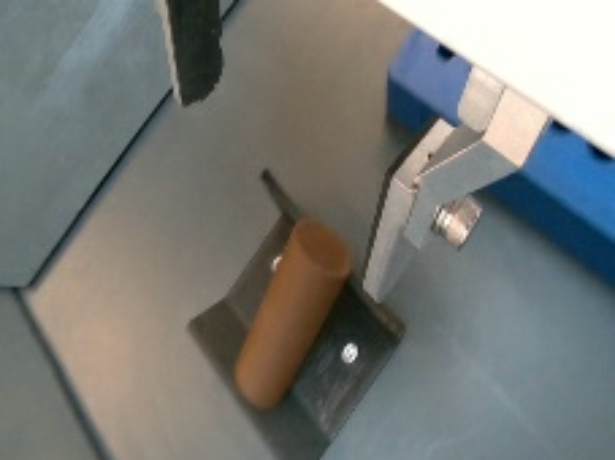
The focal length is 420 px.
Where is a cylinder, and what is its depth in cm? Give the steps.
Location: (312, 271)
Edges: (261, 303), (318, 327)
Apparent size = sqrt((318 - 261)**2 + (327 - 303)**2) = 62 px
Real size ~ 3.9 cm
Depth = focal length * real size / apparent size = 420 * 3.9 / 62 = 26.4 cm
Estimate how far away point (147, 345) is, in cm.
37.0
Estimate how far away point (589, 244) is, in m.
0.270
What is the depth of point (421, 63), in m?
0.298
